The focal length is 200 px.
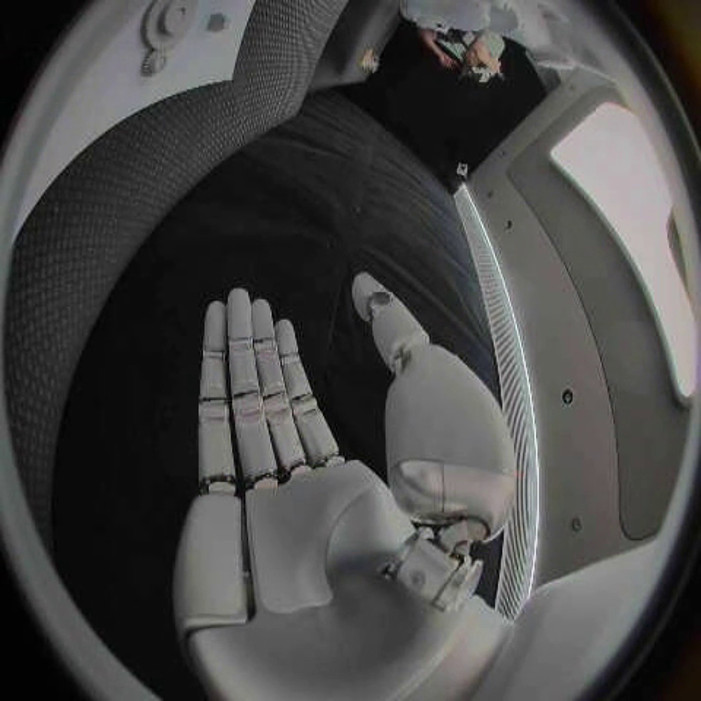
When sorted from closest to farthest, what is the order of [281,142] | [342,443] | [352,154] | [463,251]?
[342,443] < [281,142] < [352,154] < [463,251]

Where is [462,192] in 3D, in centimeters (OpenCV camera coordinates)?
(181.8, -196.3, 235.7)

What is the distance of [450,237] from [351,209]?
4.272ft

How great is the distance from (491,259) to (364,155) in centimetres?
187.2

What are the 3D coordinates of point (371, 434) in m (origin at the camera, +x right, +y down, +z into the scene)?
(0.097, 0.244, 0.683)

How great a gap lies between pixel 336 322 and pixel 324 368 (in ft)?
0.529

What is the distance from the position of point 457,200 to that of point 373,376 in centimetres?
283.1

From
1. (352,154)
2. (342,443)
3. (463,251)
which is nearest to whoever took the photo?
(342,443)

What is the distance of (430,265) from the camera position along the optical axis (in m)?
1.293

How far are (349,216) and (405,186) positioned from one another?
98.1cm

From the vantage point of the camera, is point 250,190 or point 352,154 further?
point 352,154

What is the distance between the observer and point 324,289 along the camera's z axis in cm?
75.6

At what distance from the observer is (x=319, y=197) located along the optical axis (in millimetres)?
901

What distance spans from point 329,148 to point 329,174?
0.299 meters

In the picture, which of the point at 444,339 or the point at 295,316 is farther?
the point at 444,339

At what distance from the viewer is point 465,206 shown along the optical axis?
7.445 feet

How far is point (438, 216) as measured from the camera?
1719 mm

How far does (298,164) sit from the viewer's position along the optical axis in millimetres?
902

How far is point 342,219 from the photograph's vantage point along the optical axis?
0.939 meters

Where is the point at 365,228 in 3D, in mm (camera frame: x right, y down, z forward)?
(118, -545, 1018)

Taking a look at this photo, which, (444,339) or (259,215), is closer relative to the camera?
(259,215)

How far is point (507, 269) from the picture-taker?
1.812 meters

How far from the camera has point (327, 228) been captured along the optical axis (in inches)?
34.09
